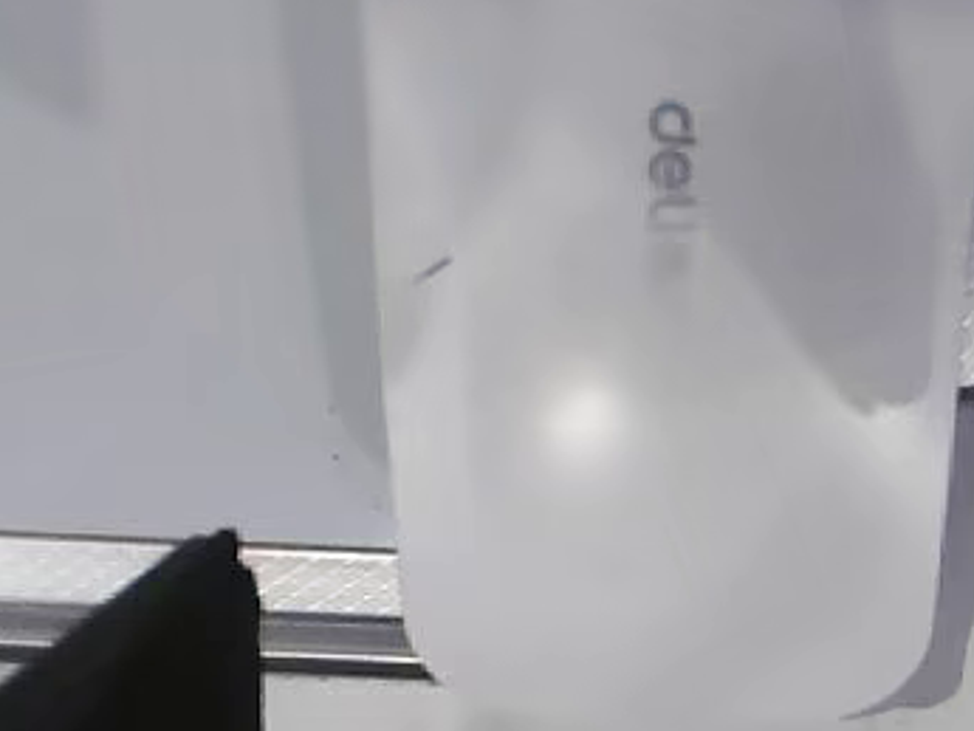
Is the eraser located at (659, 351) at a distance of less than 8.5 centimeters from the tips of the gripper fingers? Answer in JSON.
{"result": true}

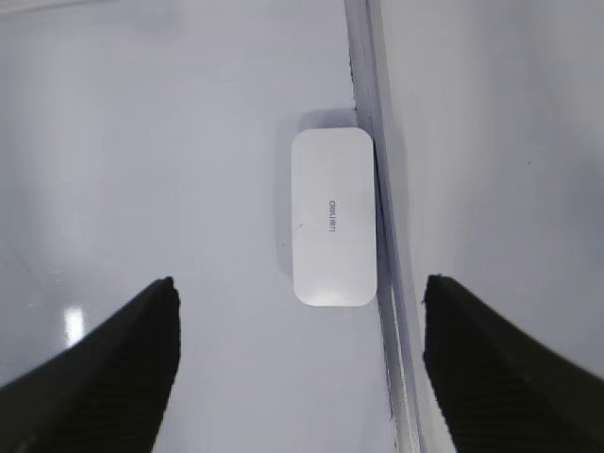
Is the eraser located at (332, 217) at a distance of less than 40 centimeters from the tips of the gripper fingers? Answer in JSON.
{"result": true}

